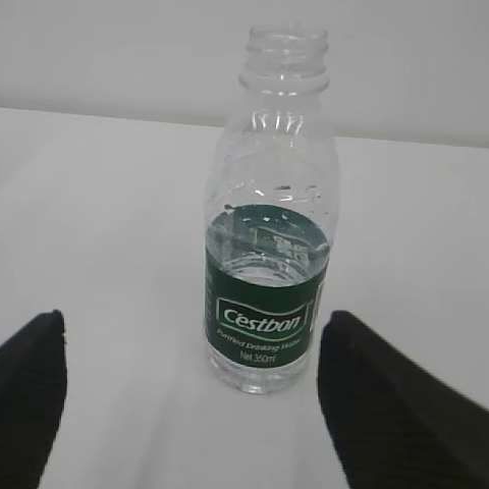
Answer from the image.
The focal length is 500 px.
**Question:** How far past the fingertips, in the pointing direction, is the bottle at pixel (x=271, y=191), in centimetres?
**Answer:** 8.6

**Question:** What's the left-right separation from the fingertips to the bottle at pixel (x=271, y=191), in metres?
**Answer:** 0.035 to the right

